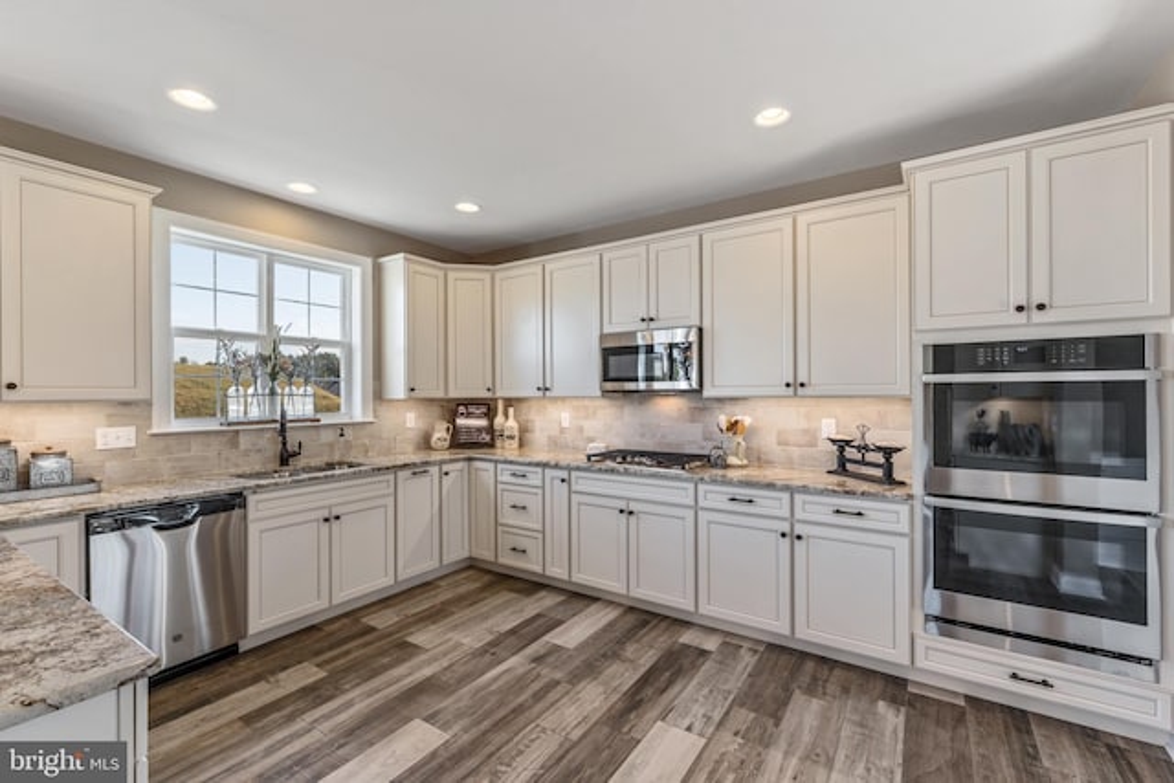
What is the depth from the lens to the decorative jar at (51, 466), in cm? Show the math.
Opposite edges: (28, 470), (74, 470)
True size parallel to the image plane ≈ 21.7 cm
Apparent size = 74 − 28 = 46 px
Focal length ≈ 540 px
Depth = focal length × true size ÷ apparent size = 540 × 21.7 ÷ 46 = 254.7 cm
